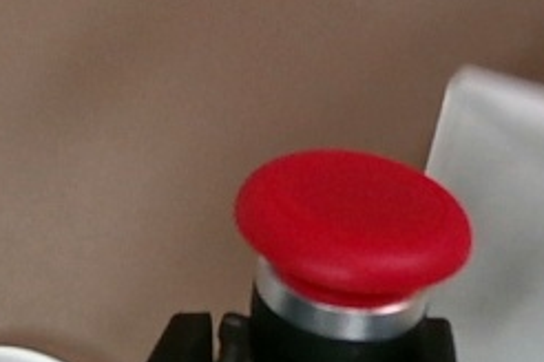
**Question:** how wide would u say the red-capped button is
Options: 0.022 meters | 0.037 meters
**Answer:** 0.037 meters

**Question:** Work out how far the red-capped button is from the camera's viewpoint.
Options: 0.350 meters | 0.216 meters | 0.134 meters | 0.566 meters
**Answer:** 0.134 meters

